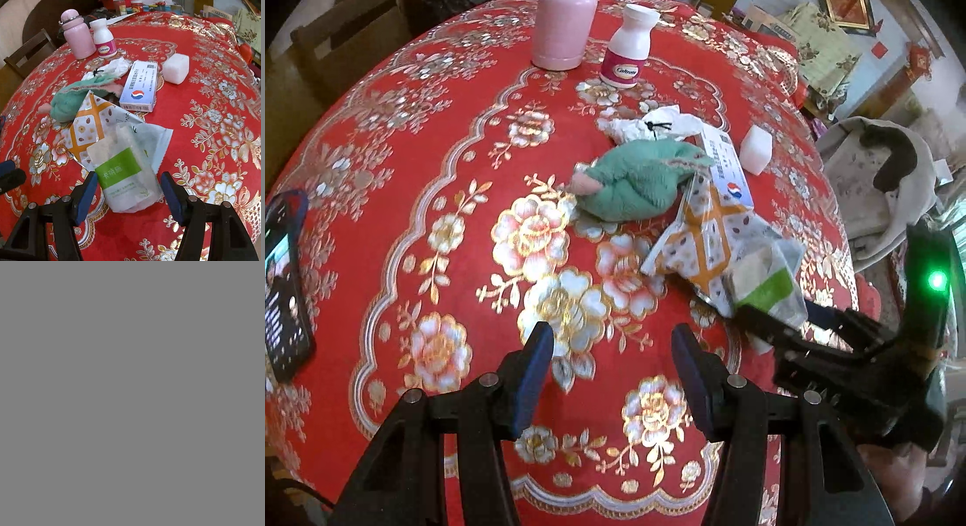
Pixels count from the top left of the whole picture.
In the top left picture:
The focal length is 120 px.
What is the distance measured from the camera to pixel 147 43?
0.302 meters

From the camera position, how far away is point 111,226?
108 mm

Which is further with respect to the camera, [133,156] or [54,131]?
[54,131]

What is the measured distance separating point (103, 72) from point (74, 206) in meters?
0.207

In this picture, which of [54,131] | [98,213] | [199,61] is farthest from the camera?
[199,61]

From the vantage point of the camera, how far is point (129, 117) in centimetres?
11.8

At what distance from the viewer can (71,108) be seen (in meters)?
0.152

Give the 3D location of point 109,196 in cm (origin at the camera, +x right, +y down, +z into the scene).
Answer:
(-2.0, 6.2, 10.4)

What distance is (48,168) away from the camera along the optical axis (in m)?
0.152

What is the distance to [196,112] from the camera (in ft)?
0.545

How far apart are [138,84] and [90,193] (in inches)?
6.18

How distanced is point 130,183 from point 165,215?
0.200 ft

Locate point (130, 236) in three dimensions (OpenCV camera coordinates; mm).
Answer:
(1, 116, 100)

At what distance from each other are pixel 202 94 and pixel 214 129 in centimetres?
6.6

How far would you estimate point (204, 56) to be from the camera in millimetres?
250

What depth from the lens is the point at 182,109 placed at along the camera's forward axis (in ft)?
0.562

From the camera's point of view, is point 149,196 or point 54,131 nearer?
point 149,196
